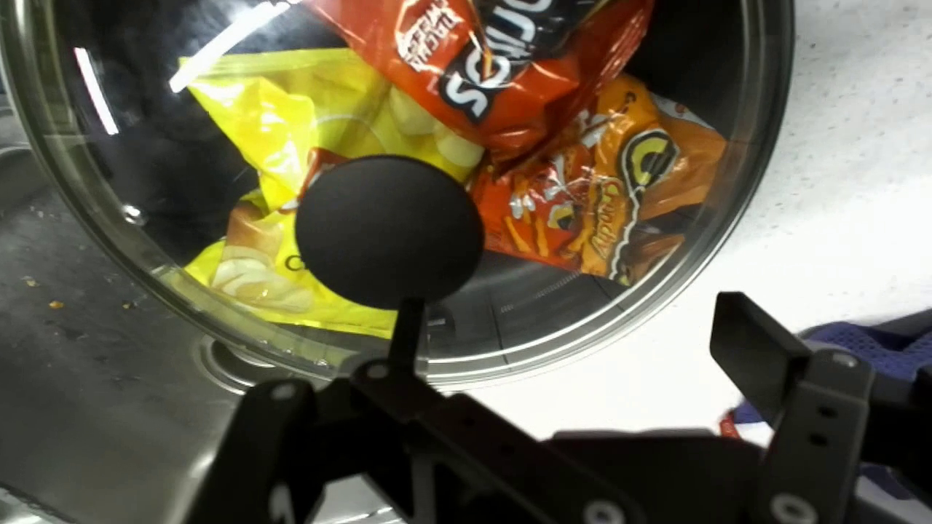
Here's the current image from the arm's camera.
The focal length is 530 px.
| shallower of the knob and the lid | knob |
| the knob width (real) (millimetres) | 58 |
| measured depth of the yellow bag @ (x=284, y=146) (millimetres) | 210 |
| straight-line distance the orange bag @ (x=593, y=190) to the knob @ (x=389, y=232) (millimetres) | 94 |
